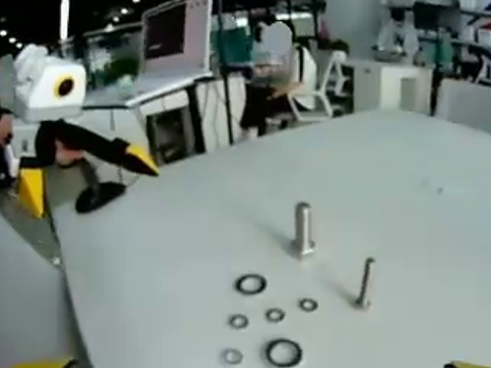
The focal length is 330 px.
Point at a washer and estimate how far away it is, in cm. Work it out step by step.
Position in the image: (280, 351)
Endpoints: (263, 354), (302, 354)
Span in pixels = 302 - 263 = 39 px
Actual span ≈ 3.5 cm
Depth = focal length · actual span / span in pixels = 330 · 3.5 / 39 = 29.6 cm
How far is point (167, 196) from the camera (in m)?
0.596
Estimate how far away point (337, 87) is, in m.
3.299
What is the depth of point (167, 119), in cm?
283.4
